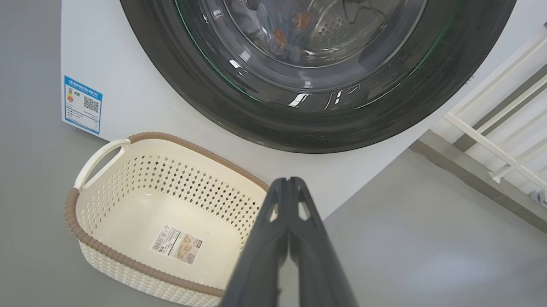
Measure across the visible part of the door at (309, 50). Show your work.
True size: about 43.2 cm
Opposite edges: (145, 50), (489, 50)
Size in pixels = 489 - 145 = 344 px
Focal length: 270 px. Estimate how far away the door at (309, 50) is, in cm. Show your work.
Distance = focal length * true size / size in pixels = 270 * 43.2 / 344 = 33.9 cm
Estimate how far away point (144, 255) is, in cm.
42.1
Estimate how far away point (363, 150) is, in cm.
46.9
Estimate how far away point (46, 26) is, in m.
0.62
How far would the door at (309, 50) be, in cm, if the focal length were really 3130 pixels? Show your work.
Distance = focal length * true size / size in pixels = 3130 * 43.2 / 344 = 393.1 cm
